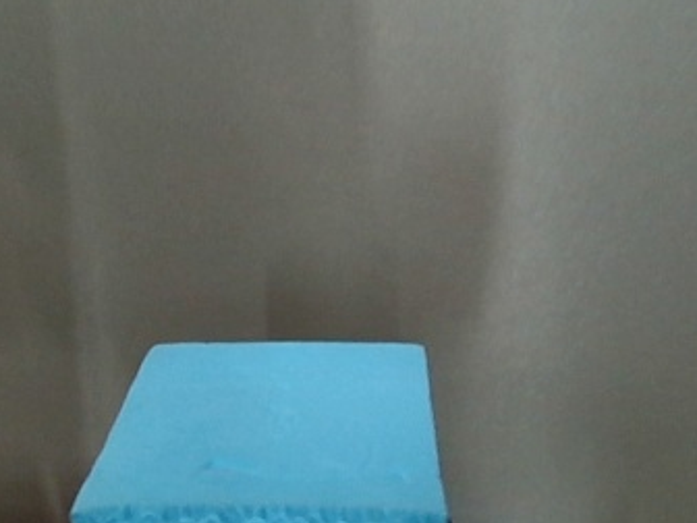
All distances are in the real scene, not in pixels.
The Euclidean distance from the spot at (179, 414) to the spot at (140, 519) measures 27 mm.
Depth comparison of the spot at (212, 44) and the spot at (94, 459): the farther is the spot at (94, 459).
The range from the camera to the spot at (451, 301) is 192 mm.
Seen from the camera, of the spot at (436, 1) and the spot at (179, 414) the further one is the spot at (436, 1).
